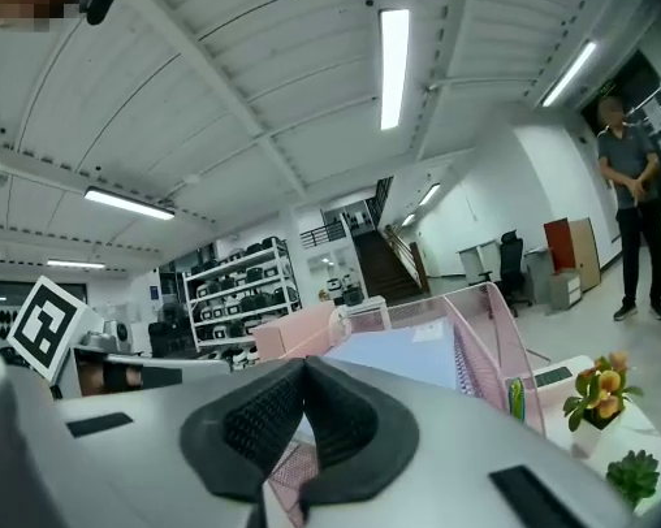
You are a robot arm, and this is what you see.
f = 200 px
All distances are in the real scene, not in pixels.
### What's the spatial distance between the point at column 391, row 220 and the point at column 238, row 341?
Best guess: 4.83 metres.

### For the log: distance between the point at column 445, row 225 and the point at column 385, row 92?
It comes to 4.26 metres.

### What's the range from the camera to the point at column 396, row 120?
Maybe 1.70 metres.

